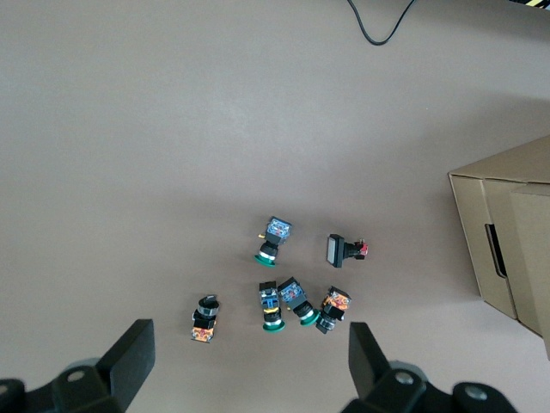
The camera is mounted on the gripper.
Approach-axis distance from fingertips to the green-capped buttons at (x=288, y=301), please.
14.7 in.

The gripper must shift which way to line up with the green-capped buttons at (x=288, y=301), left or right?
Right.

